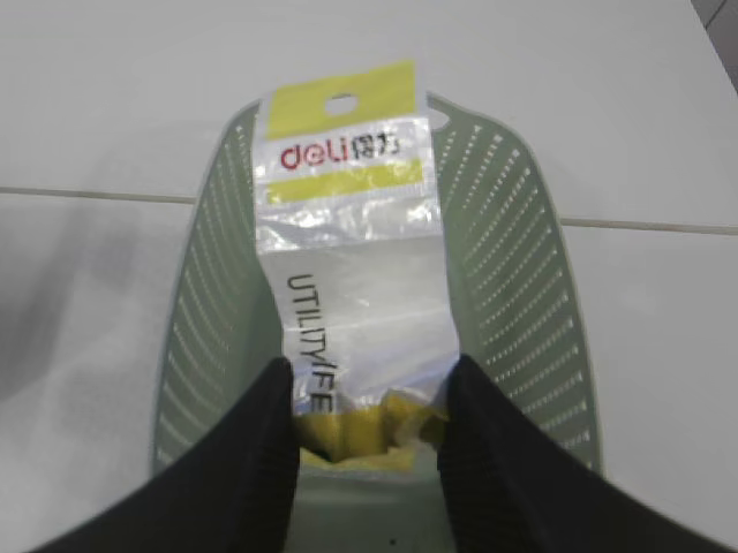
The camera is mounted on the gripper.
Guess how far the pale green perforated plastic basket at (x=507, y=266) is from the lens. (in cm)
about 27.5 centimeters
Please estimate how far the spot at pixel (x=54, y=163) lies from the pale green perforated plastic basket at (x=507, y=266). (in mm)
about 274 millimeters
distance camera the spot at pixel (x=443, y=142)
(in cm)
about 28.3 centimeters
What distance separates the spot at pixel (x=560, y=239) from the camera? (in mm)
about 235 millimeters
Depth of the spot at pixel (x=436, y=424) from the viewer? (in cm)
about 11.4 centimeters
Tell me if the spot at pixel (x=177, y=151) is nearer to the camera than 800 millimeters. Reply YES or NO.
YES
